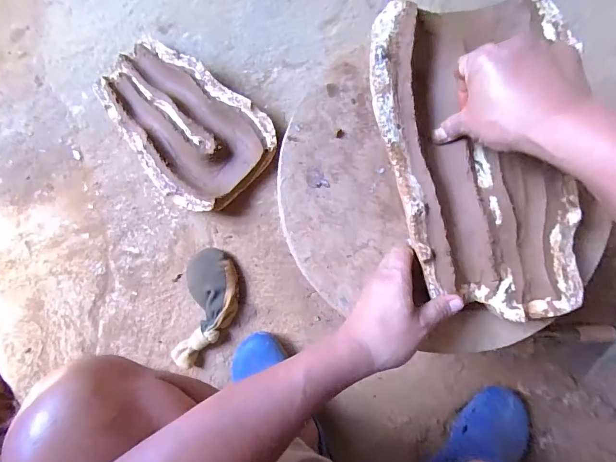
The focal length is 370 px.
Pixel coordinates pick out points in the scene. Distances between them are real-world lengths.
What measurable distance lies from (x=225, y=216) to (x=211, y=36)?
37.1cm

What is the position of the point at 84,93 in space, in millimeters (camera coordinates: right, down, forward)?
(-452, -279, 695)

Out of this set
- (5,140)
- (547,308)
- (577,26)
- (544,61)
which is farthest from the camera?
(577,26)

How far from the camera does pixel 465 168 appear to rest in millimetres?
421

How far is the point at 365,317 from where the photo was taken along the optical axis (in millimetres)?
363

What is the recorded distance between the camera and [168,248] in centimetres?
69.3

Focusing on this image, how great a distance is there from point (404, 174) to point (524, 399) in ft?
1.917

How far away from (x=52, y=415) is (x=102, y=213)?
0.500 m

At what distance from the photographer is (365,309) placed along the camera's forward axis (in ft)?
1.219

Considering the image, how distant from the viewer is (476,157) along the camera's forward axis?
436 millimetres

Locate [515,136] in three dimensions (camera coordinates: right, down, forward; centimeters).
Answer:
(17.1, -7.9, 32.6)

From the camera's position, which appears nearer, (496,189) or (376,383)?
(496,189)

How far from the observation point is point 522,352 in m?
0.745

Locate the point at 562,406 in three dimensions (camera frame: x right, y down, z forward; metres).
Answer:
(0.460, 0.322, 0.725)

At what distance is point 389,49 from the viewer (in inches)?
15.62

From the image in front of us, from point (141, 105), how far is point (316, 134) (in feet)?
1.318

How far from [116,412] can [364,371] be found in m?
0.213

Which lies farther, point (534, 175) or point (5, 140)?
point (5, 140)

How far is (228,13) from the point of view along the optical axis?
2.405 ft

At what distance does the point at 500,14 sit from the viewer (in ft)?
1.450

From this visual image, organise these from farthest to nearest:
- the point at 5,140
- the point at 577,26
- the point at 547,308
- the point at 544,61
the point at 577,26 > the point at 5,140 > the point at 547,308 > the point at 544,61

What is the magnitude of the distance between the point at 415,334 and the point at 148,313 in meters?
0.520

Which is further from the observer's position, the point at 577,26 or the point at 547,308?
the point at 577,26
